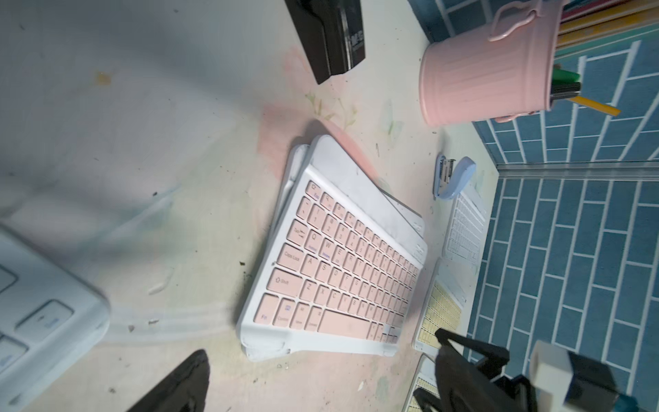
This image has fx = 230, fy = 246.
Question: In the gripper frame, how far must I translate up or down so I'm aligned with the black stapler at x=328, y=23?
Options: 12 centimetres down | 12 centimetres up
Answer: 12 centimetres up

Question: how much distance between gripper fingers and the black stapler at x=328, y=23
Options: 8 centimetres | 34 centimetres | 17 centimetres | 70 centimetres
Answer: 17 centimetres

